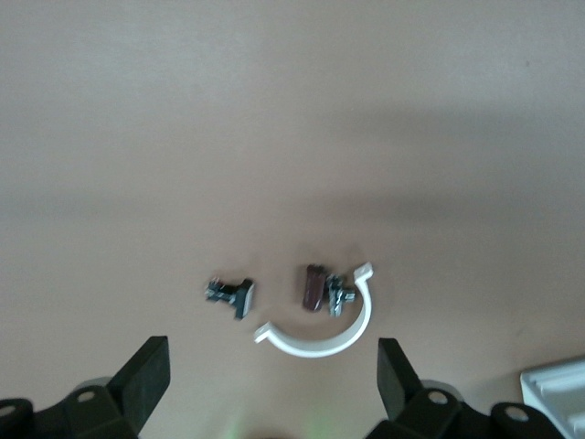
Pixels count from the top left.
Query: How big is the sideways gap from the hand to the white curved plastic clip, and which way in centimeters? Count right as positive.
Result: 1.0
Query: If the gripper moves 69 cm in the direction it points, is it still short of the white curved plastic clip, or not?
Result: Nope
